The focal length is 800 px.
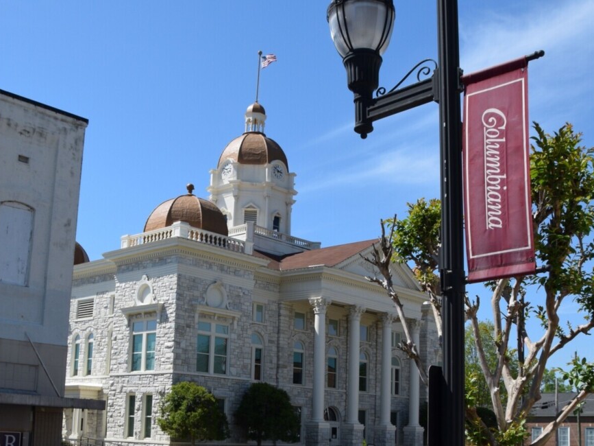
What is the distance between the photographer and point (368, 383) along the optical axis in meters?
51.6

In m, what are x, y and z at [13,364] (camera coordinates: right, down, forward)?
(-7.42, 3.69, 21.05)

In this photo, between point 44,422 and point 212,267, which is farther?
point 212,267

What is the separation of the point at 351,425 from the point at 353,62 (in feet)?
140

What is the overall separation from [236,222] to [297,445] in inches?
680

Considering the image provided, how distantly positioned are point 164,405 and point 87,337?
10.4 meters

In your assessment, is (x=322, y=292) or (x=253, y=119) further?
(x=253, y=119)

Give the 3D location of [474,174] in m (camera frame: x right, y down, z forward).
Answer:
(1.32, -0.36, 5.89)

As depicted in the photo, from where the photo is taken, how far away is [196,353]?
4135 centimetres

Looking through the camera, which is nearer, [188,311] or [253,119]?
[188,311]

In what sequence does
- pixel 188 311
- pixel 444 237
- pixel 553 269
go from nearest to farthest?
pixel 444 237, pixel 553 269, pixel 188 311

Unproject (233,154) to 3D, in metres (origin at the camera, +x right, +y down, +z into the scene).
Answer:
(-4.58, -5.00, 58.09)

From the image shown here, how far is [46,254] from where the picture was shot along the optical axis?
22.2 m

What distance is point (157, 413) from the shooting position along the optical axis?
40.0 meters

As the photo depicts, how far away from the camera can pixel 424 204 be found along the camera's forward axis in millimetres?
16211

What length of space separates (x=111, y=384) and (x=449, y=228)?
40716 millimetres

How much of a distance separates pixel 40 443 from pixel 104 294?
86.8ft

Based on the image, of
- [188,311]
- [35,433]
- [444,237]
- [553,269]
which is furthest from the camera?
[188,311]

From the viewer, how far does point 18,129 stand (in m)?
22.3

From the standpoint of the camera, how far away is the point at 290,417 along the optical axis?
4274 centimetres

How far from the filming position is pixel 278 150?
193 feet

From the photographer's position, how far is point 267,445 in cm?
4330

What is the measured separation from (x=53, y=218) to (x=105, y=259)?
915 inches
